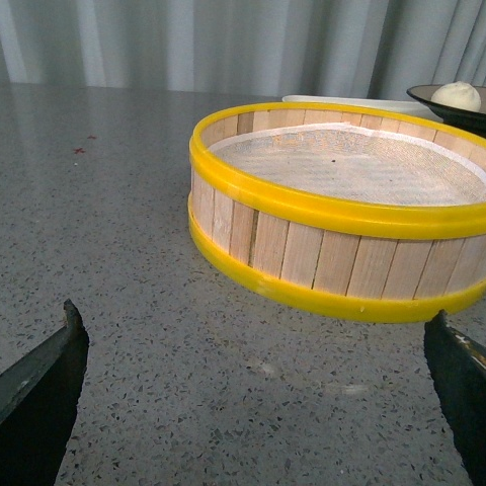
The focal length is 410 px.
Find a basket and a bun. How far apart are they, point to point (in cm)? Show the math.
Basket: pixel (358, 213), depth ≈ 18.5 cm
Bun: pixel (457, 96), depth ≈ 47.6 cm
Difference in the image plane ≈ 27.6 cm
Depth difference = 47.6 − 18.5 = 29.1 cm
Straight-line distance = √(difference in the image plane² + depth difference²) = √(27.6² + 29.1²) = 40.1 cm
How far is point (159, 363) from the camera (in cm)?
18.4
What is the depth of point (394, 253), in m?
0.194
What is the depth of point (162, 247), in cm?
27.0
